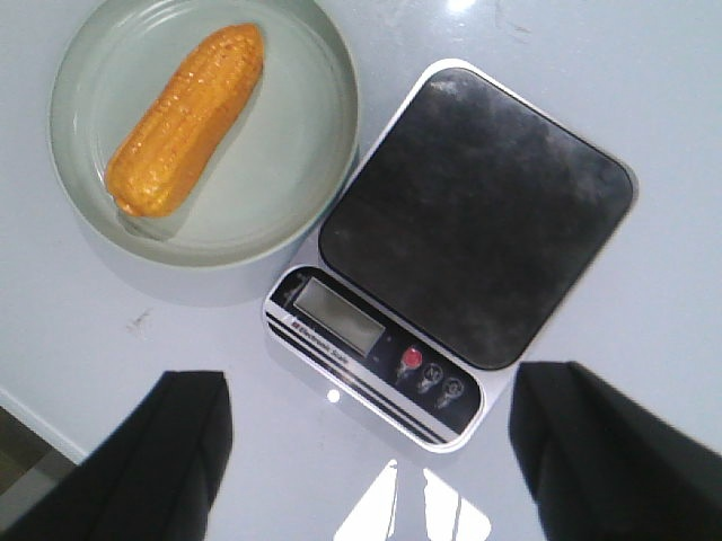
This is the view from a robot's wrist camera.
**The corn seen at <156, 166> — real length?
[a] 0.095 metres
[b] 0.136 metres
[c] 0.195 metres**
[b] 0.136 metres

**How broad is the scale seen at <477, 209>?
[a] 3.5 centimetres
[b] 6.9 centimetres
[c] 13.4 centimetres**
[c] 13.4 centimetres

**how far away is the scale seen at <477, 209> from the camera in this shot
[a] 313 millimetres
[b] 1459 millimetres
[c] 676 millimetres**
[a] 313 millimetres

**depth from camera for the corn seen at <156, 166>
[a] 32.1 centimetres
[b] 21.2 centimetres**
[a] 32.1 centimetres

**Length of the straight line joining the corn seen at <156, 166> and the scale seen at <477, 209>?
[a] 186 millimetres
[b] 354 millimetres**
[a] 186 millimetres

